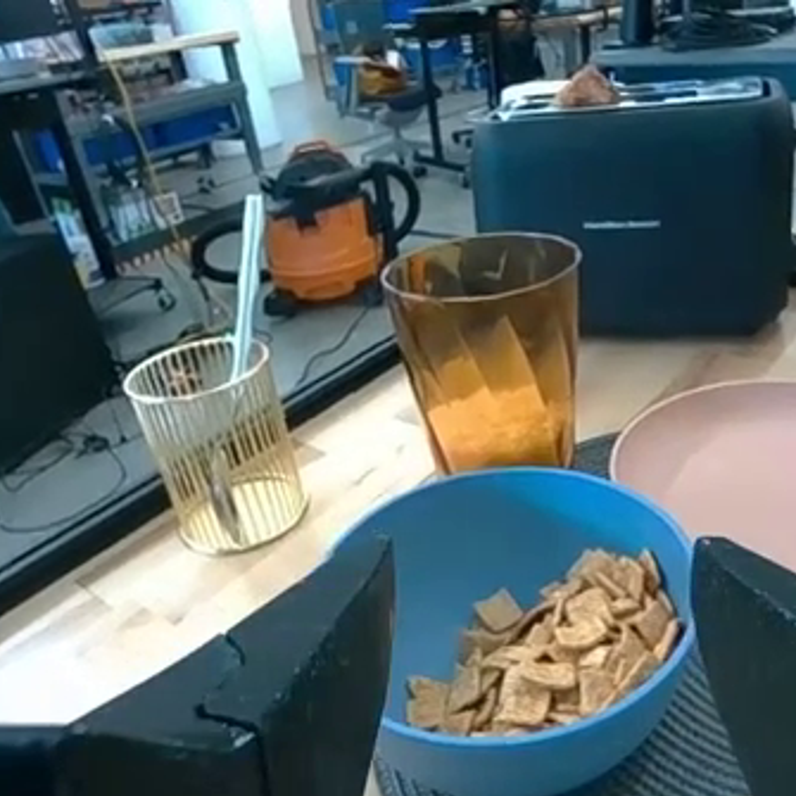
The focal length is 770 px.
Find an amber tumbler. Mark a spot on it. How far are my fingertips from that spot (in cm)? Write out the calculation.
Where the fingertips would meet: at (546, 570), depth ≈ 11.0 cm
Amber tumbler: at (512, 405), depth ≈ 34.7 cm
Forward = object depth - fingertip depth = 34.7 - 11.0 = 23.7 cm
Right of the fingertips ≈ 0.6 cm
Down from the fingertips ≈ -3.3 cm
Straight-line distance = √(forward² + right² + down²) = √(23.7² + 0.6² + (-3.3)²) = 23.9 cm
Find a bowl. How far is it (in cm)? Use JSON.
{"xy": [493, 531], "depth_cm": 36.0}
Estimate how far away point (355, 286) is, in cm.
321.8
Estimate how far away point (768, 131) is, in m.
0.527
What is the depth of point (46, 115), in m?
3.068
